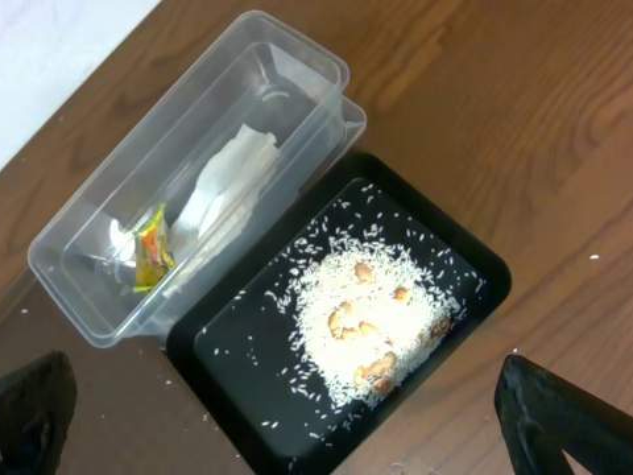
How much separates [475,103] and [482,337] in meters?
0.231

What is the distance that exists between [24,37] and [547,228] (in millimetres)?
587

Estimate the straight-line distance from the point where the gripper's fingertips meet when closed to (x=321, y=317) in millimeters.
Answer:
318

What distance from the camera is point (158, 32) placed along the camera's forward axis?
0.544 m

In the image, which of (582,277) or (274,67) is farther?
(274,67)

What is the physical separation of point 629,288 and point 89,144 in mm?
587

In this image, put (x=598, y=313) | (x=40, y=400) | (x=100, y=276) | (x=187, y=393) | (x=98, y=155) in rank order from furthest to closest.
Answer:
(x=98, y=155), (x=100, y=276), (x=187, y=393), (x=598, y=313), (x=40, y=400)

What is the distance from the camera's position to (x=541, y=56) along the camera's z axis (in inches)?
17.65

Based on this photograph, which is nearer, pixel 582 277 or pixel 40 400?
pixel 40 400

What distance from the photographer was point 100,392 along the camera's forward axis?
16.82 inches

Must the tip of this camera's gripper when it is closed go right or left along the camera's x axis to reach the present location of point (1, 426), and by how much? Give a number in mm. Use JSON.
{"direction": "left", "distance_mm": 45}

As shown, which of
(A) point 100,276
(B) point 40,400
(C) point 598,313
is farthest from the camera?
(A) point 100,276

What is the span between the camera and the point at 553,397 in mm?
80

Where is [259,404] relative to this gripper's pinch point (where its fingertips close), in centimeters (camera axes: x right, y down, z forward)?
(-4.6, 12.3, 30.6)

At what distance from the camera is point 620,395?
36.1cm

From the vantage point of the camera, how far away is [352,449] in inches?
14.76

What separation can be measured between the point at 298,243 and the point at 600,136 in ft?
0.980

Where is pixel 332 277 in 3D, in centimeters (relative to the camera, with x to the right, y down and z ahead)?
(1.5, 3.9, 41.9)

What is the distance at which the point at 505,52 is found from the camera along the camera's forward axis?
17.95 inches

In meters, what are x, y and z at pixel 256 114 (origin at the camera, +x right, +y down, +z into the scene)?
(-0.068, -0.138, 0.474)

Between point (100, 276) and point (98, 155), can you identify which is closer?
point (100, 276)

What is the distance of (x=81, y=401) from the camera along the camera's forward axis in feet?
1.404

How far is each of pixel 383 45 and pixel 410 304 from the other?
0.288 m

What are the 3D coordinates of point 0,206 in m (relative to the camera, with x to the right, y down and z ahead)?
(-0.407, -0.040, 0.514)

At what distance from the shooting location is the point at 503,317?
1.276ft

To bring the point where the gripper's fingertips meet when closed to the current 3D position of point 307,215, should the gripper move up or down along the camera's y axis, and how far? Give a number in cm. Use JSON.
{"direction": "up", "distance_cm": 5.7}

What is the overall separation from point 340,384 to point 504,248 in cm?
19.3
